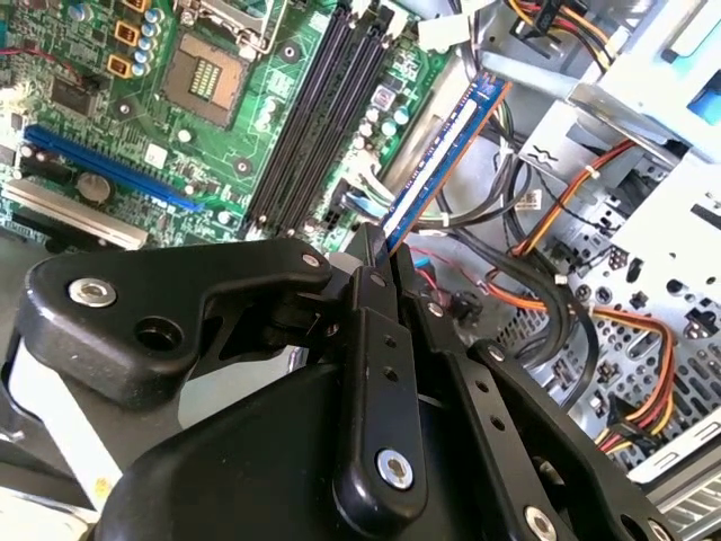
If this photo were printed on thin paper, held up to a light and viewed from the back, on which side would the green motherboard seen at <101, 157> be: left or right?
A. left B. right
B

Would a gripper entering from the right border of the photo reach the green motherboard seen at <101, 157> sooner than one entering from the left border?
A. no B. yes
A

